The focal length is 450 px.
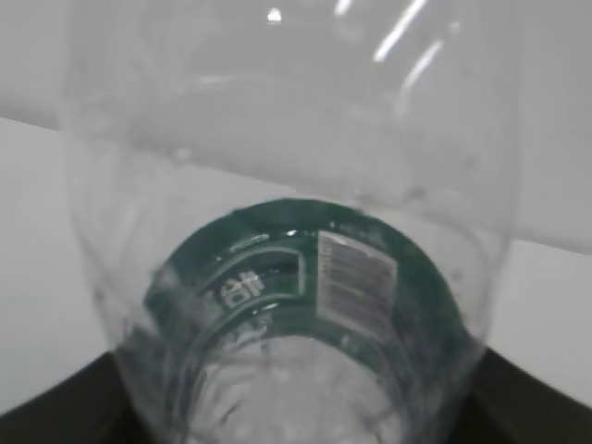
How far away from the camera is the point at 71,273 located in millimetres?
285

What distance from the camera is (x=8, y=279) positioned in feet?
0.90

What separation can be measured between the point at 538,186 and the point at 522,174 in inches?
0.80

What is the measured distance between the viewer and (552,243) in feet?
1.42

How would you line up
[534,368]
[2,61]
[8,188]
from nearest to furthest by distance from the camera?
1. [534,368]
2. [8,188]
3. [2,61]

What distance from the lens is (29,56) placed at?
16.60 inches

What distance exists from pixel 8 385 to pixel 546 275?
368 mm

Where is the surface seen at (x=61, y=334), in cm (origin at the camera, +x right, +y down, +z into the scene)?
(-12.8, 7.0, 24.7)

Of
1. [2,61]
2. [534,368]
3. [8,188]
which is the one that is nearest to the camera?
[534,368]

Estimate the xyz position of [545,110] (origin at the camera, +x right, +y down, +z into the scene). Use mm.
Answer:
(200, -76, 370)

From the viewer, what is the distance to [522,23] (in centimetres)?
34.0

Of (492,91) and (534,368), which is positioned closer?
(534,368)

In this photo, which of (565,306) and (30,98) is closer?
(565,306)

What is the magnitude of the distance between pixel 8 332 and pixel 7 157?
19.8 cm

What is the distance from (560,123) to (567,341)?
17.6 cm

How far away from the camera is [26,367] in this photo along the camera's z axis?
227 millimetres

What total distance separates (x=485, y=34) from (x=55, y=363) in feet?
1.18

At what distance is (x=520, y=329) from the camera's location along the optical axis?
30.6 centimetres

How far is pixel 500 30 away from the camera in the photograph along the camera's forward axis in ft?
1.14

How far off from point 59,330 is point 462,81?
1.093 ft

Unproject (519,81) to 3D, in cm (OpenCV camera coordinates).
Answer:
(17.5, -9.7, 36.1)

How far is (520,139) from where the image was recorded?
38.5 centimetres
